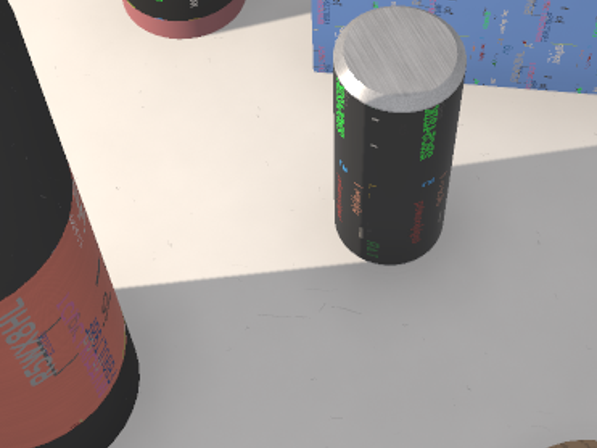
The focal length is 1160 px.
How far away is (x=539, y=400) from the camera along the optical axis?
51.9cm

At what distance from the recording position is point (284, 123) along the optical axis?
23.57 inches

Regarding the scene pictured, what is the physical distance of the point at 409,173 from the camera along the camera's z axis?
481mm

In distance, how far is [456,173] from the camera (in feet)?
1.904

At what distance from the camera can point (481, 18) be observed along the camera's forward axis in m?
0.560

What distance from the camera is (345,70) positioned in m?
0.449

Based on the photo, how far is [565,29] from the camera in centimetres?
55.9
